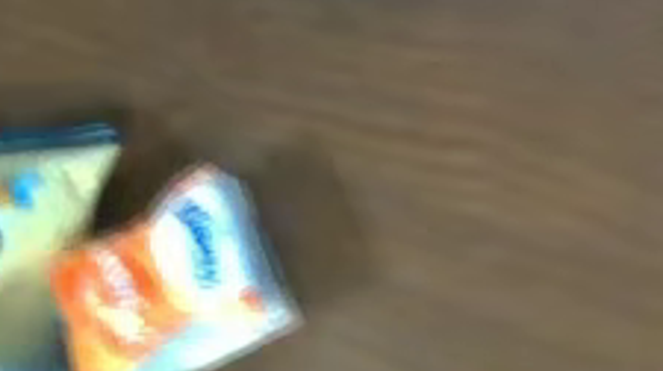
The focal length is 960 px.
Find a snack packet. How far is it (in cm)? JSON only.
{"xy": [169, 292], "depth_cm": 29.4}
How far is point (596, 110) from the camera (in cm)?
27.0
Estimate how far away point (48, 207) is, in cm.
32.7
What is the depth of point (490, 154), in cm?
28.3
